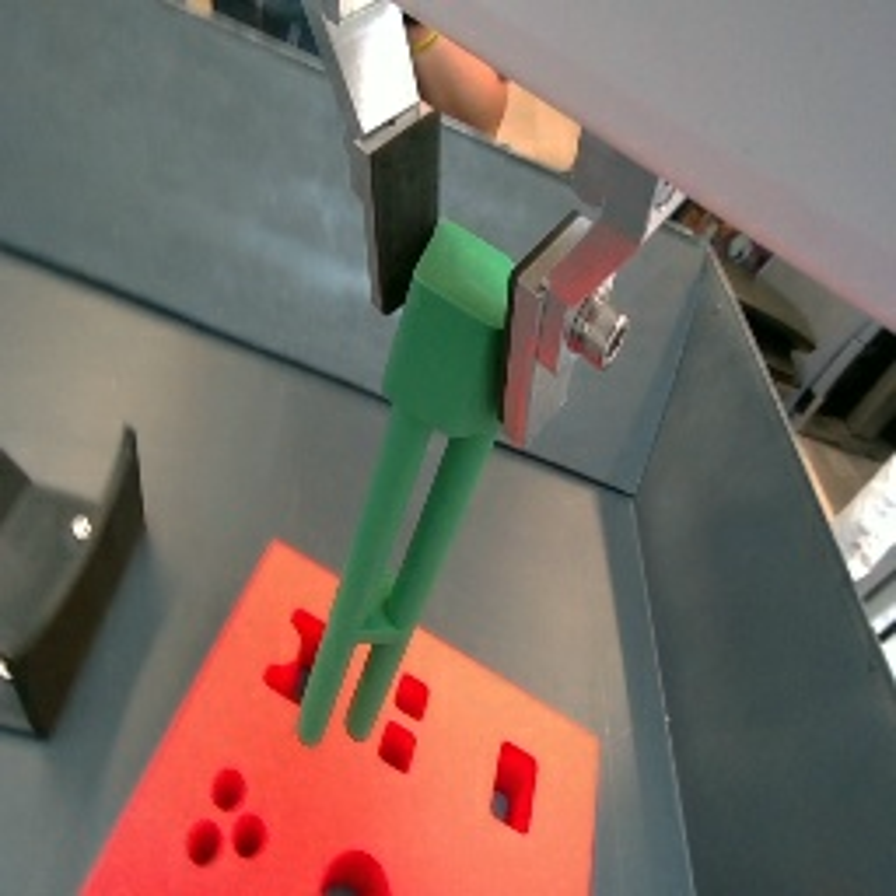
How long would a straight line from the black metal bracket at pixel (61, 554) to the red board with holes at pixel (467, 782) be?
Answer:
279 mm
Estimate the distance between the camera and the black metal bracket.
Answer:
351 mm
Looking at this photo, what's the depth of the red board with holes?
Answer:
308 mm
